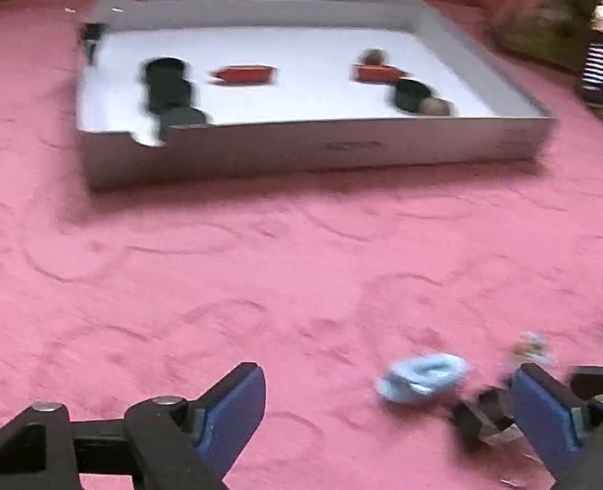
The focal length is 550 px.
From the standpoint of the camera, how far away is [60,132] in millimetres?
315

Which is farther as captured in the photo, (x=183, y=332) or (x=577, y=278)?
(x=577, y=278)

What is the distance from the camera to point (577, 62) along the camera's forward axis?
50.5 cm

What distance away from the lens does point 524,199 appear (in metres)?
0.33

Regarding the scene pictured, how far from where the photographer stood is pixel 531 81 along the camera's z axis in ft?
1.56

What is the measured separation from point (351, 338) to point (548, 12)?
431 millimetres

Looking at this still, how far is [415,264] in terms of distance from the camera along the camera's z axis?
272 millimetres

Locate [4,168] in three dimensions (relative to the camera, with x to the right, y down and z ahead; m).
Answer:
(-0.174, -0.043, 0.284)

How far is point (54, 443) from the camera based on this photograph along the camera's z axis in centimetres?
8.5

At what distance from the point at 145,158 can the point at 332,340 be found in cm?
13.2

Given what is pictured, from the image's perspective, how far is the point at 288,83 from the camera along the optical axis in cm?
39.1

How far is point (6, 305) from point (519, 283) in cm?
25.0

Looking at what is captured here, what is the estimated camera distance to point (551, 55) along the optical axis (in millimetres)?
507

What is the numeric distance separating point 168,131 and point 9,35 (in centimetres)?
27.6

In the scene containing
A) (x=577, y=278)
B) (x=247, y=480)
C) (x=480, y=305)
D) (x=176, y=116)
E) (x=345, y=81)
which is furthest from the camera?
(x=345, y=81)

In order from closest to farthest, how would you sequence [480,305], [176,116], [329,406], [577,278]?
[329,406] → [480,305] → [577,278] → [176,116]

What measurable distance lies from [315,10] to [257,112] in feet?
0.58

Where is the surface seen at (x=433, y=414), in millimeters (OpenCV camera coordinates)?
(51, 68, 209)

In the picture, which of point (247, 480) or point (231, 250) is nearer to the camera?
point (247, 480)

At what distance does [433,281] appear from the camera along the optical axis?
0.865 ft

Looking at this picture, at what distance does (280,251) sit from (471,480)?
0.14 meters

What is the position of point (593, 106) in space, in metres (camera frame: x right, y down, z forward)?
(0.271, -0.132, 0.457)

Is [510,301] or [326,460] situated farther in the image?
[510,301]
